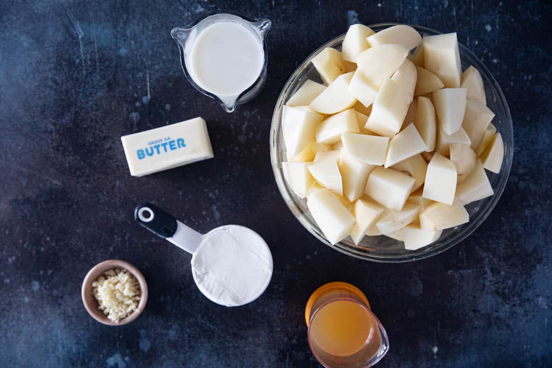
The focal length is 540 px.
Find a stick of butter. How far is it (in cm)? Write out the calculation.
Position in the image: (167, 147)
Endpoints: (126, 157), (208, 136)
Size in the image = √((208 - 126)² + (157 - 136)²) = 85 px
Actual size ≈ 8.2 cm
Depth = focal length · actual size / size in the image = 540 · 8.2 / 85 = 52.1 cm
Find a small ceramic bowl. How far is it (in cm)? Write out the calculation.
Position in the image: (93, 300)
Endpoints: (82, 301), (145, 280)
Size in the image = √((145 - 82)² + (301 - 280)²) = 66 px
Actual size ≈ 6.5 cm
Depth = focal length · actual size / size in the image = 540 · 6.5 / 66 = 53.2 cm
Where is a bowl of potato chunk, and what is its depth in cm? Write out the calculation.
Position in the image: (391, 143)
Endpoints: (273, 168), (510, 116)
Size in the image = √((510 - 273)² + (168 - 116)²) = 243 px
Actual size ≈ 19.5 cm
Depth = focal length · actual size / size in the image = 540 · 19.5 / 243 = 43.3 cm
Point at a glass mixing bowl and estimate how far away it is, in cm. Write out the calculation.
Position in the image: (381, 241)
Endpoints: (272, 167), (510, 165)
Size in the image = √((510 - 272)² + (167 - 165)²) = 238 px
Actual size ≈ 21.2 cm
Depth = focal length · actual size / size in the image = 540 · 21.2 / 238 = 48.1 cm
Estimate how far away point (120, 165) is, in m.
0.55
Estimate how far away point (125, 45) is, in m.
0.55
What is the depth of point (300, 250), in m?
0.55
